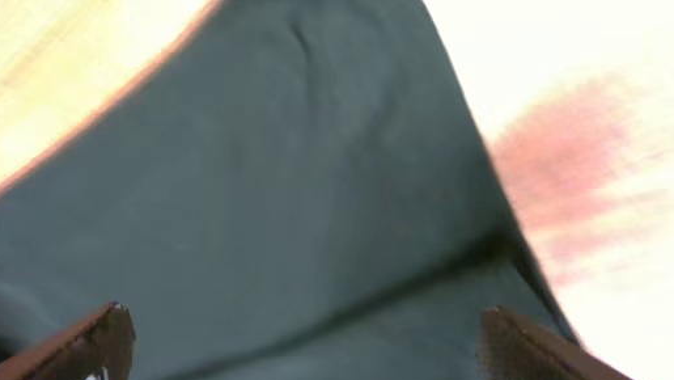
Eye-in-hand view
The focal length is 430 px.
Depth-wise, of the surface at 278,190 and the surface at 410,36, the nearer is the surface at 410,36.
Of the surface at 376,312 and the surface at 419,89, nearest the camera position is the surface at 419,89.
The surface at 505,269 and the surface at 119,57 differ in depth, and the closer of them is the surface at 505,269.
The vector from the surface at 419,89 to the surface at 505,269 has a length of 9.1 centimetres.
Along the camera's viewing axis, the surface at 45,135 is 27.0 centimetres out.
